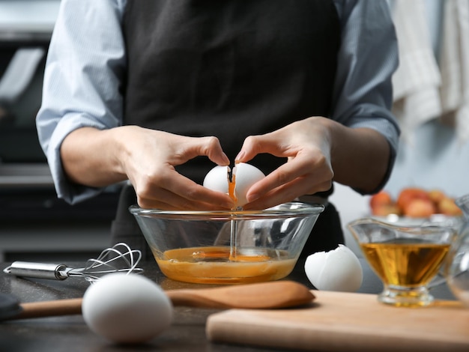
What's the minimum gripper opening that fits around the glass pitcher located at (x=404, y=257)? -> About 0.076 metres.
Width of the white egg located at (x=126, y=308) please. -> About 0.047 metres.
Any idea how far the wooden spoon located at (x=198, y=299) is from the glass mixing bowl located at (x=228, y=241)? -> About 0.163 metres.
